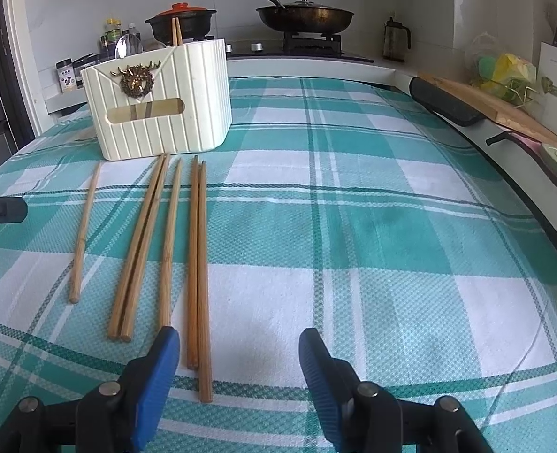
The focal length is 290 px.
From the camera's viewpoint, the farther of the spot at (383, 298) and the spot at (202, 166) is the spot at (202, 166).
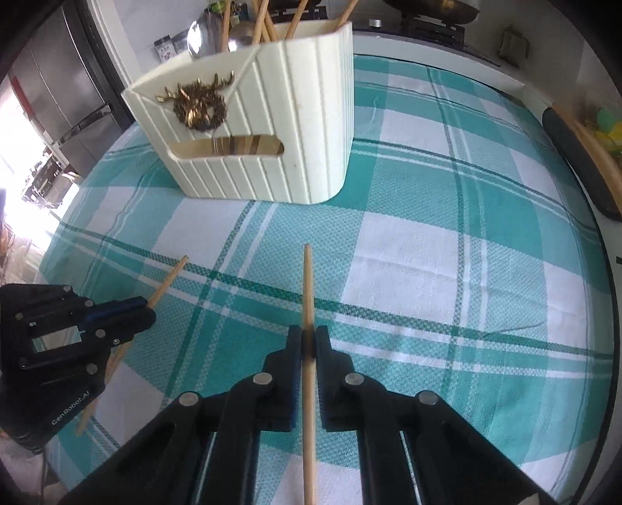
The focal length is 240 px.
From the camera's viewpoint, the farther of the spot at (364, 142) and the spot at (282, 215) is the spot at (364, 142).
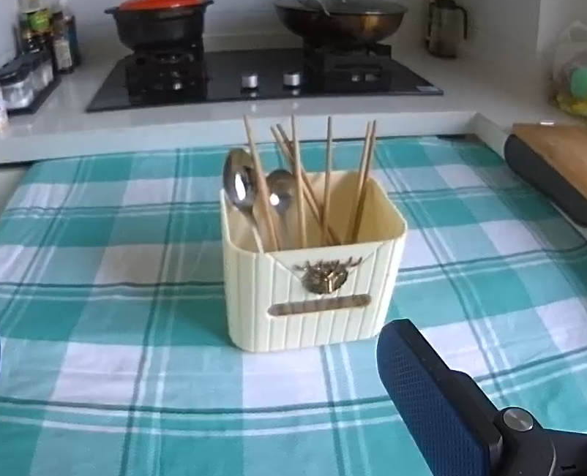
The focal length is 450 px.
From the camera's viewpoint, the farther of the spot at (266, 36) and the spot at (307, 466) is the spot at (266, 36).
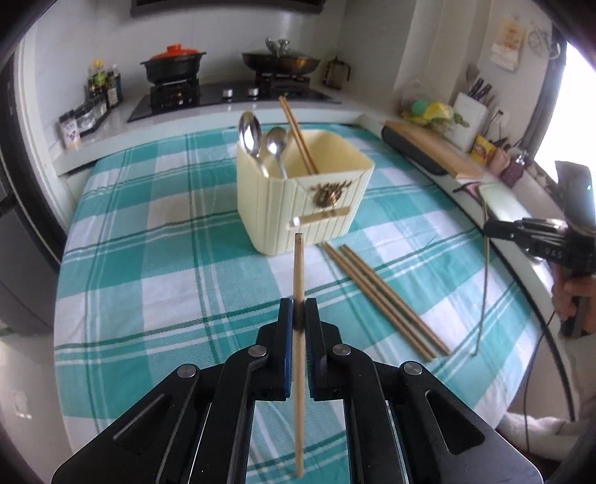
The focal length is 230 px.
From the camera's viewpoint, the farther of the spot at (461, 225) and the spot at (261, 439) is the spot at (461, 225).
